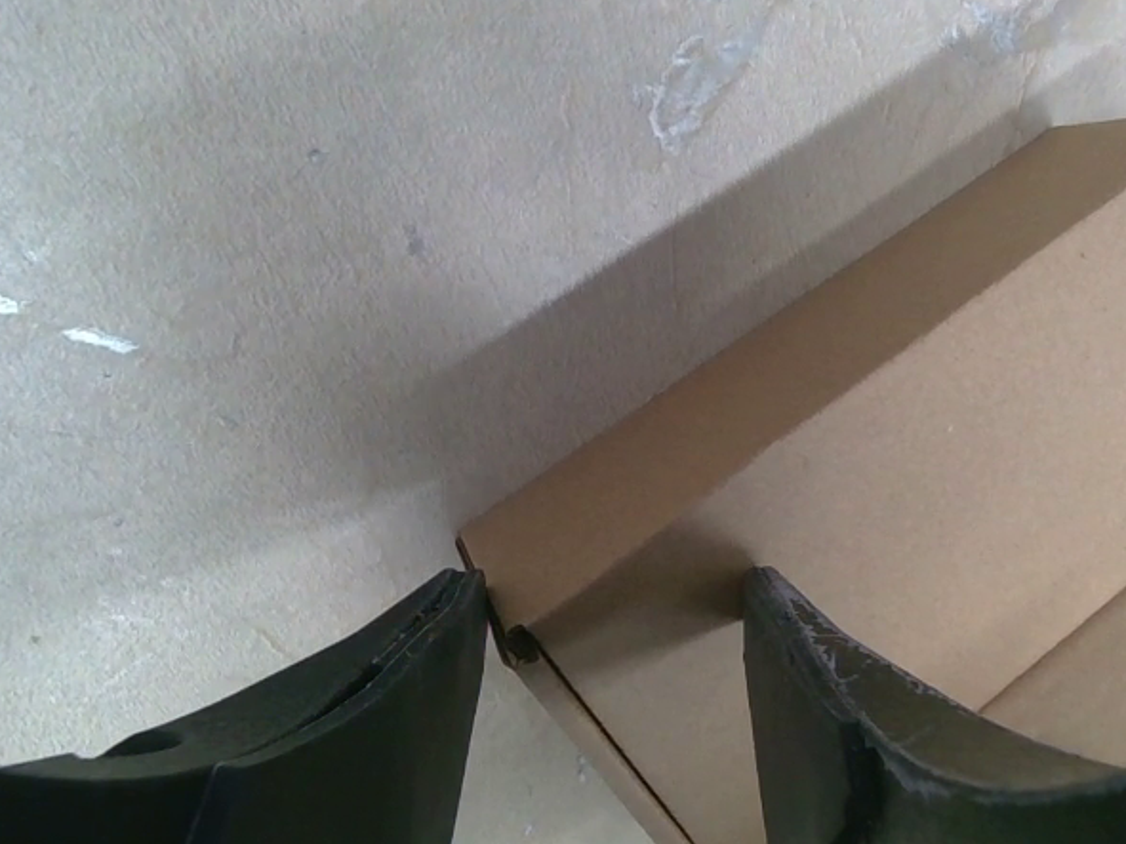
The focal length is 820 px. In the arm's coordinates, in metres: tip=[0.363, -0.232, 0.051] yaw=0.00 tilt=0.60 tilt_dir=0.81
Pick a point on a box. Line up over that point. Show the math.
Box: pixel (978, 422)
Where the gripper would land: (611, 586)
Gap right in the image ≈ 0.074 m
Gap up in the image ≈ 0.024 m
Image right, in the arm's axes = (cos(yaw), sin(yaw)) = (cos(0.00), sin(0.00)) = (1.000, 0.000)
Image up, in the arm's axes = (-sin(yaw), cos(yaw)) = (0.000, 1.000)
Move = gap right × image right + gap up × image up = 0.074 × (1.000, 0.000) + 0.024 × (0.000, 1.000) = (0.074, 0.024) m
Target = tip + move = (0.363, -0.232) + (0.074, 0.024) = (0.437, -0.208) m
Distance to move = √(0.074² + 0.024²) = 0.078 m
Lined up before moving (within 0.02 m)? 0.078 ≥ 0.02, so no
